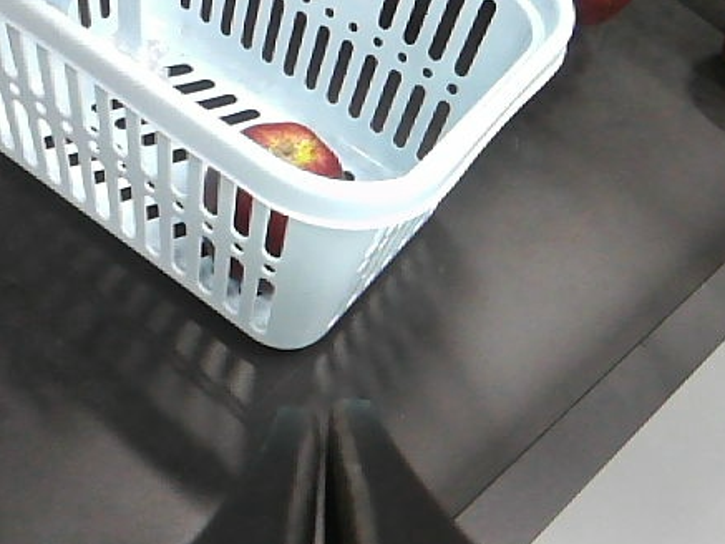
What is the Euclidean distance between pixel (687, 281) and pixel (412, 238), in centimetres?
16.6

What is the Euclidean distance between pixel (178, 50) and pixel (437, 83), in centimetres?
17.1

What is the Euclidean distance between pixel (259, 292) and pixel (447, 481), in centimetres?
12.2

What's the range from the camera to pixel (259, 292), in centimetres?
37.4

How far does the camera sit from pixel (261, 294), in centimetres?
37.4

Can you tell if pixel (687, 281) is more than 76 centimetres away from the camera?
no

